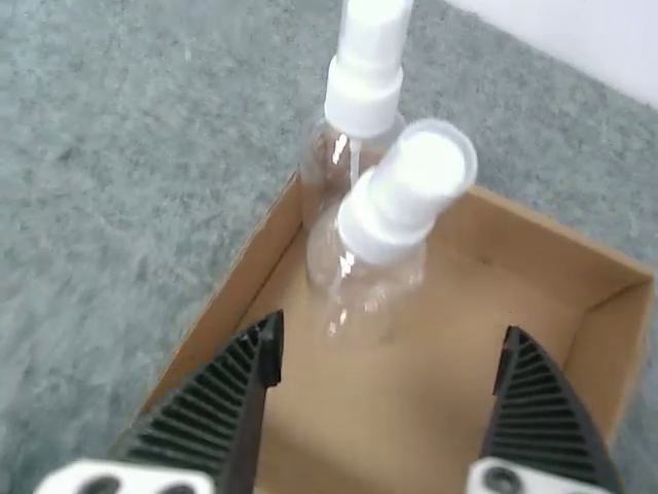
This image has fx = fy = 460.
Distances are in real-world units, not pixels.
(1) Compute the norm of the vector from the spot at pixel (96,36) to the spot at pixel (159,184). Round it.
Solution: 0.16 m.
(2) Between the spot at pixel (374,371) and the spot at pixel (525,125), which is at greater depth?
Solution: The spot at pixel (525,125).
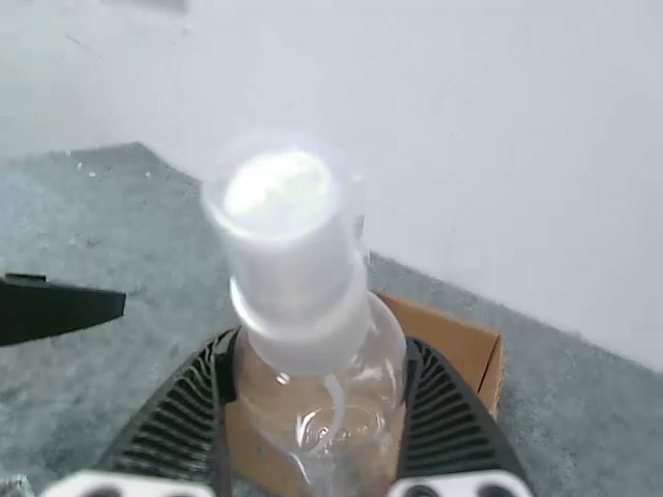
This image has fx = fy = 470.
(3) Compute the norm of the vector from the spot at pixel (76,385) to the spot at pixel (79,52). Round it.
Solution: 0.68 m.
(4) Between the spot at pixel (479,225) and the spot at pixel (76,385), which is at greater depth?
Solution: The spot at pixel (479,225).
